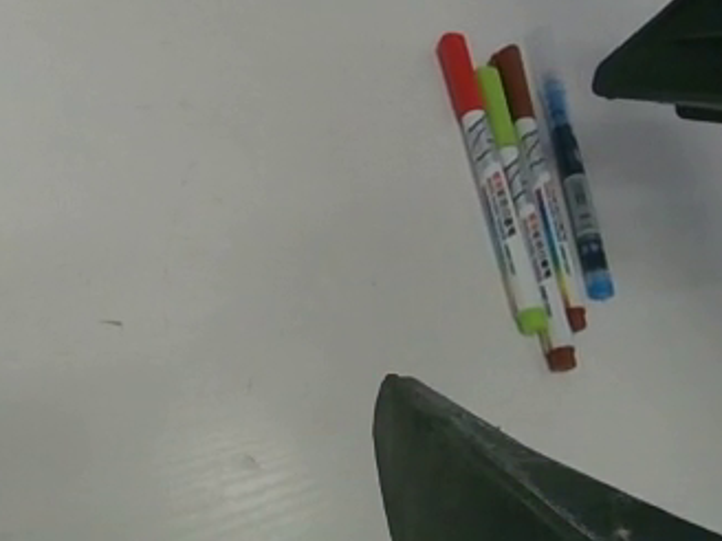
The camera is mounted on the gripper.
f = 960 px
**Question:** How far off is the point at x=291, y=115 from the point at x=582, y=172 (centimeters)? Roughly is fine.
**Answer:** 15

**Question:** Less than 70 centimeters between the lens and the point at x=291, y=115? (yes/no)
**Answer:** Yes

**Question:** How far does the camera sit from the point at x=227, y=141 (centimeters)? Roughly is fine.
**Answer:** 35

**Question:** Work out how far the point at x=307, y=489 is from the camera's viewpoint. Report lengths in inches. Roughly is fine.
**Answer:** 12

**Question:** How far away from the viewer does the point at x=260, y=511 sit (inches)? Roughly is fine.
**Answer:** 12

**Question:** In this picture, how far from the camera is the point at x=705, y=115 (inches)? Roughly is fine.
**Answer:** 17

